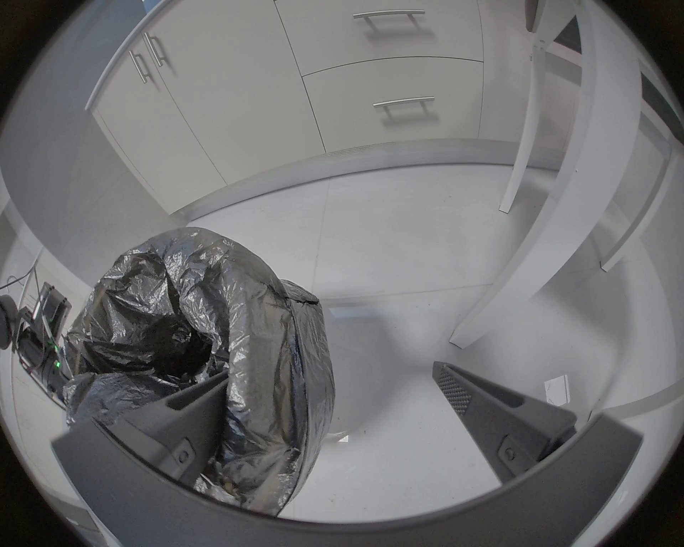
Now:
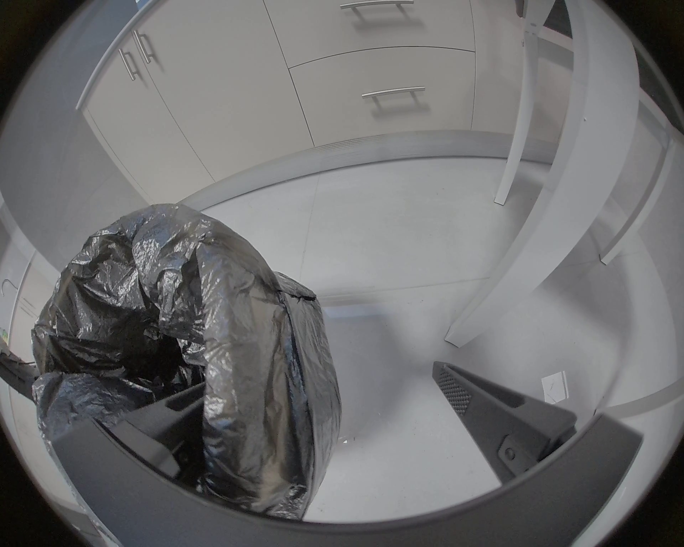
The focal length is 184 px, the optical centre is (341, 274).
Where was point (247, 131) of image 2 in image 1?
[260, 136]
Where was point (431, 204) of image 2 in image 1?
[438, 211]
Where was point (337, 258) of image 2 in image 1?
[348, 262]
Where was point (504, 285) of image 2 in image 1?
[501, 292]
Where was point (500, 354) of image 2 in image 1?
[500, 357]
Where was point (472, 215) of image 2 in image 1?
[477, 223]
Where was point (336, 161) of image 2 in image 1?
[346, 167]
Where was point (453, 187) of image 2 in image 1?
[459, 195]
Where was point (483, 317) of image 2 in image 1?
[483, 321]
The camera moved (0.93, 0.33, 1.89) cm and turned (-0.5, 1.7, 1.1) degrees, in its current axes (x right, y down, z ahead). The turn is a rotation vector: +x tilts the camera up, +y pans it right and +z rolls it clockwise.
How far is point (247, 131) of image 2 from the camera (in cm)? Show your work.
Match in image 1: (260, 136)
Lens distortion: too large to triangulate
Estimated depth ≈ 40.1 cm
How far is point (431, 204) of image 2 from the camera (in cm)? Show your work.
Match in image 1: (438, 211)
Lens distortion: too large to triangulate
Estimated depth ≈ 39.0 cm
